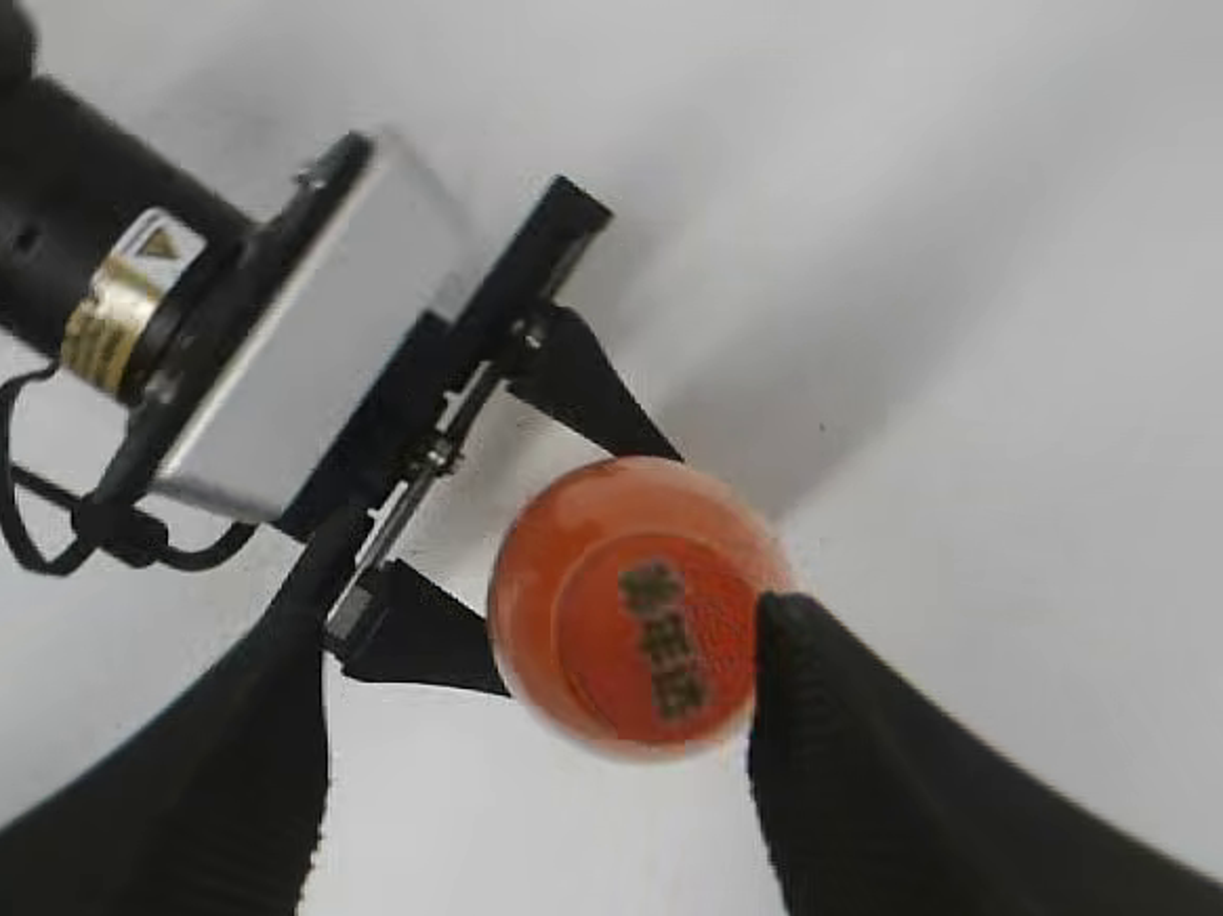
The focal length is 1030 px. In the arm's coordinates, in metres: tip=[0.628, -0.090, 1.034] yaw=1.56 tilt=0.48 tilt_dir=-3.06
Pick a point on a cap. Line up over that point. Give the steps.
Cap: at (652, 610)
Spot straight below the gripper: (551, 649)
Offset right in the image ≈ 0.014 m
Offset up in the image ≈ 0.006 m
Image right, in the arm's axes = (cos(yaw), sin(yaw)) = (cos(1.56), sin(1.56)) = (0.011, 1.000)
Image up, in the arm's axes = (-sin(yaw), cos(yaw)) = (-1.000, 0.011)
Move = offset right × image right + offset up × image up = 0.014 × (0.011, 1.000) + 0.006 × (-1.000, 0.011) = (-0.006, 0.014) m
Goal = tip + move = (0.628, -0.090) + (-0.006, 0.014) = (0.622, -0.076) m
Length of the move = √((-0.006)² + 0.014²) = 0.015 m
Lined up to begin with (within 0.02 m)? 0.015 < 0.02, so yes
